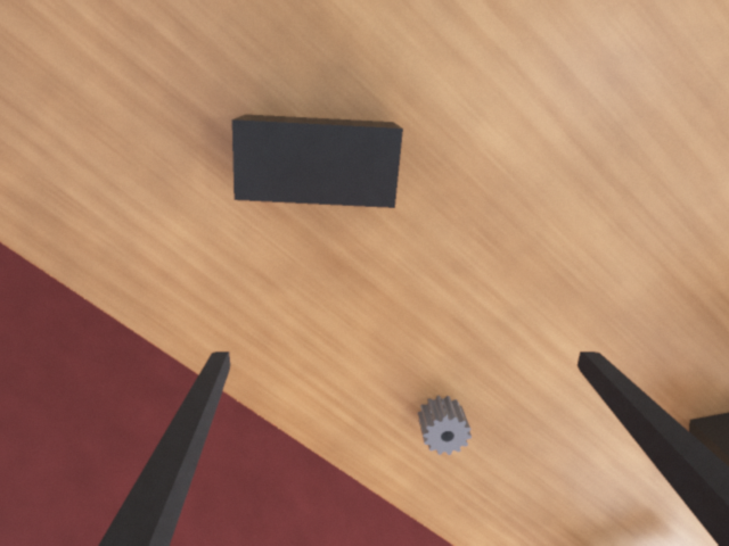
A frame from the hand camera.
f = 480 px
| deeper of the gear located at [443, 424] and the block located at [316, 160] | The gear. |
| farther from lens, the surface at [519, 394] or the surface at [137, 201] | The surface at [519, 394]. |
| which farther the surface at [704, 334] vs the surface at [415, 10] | The surface at [704, 334]. |
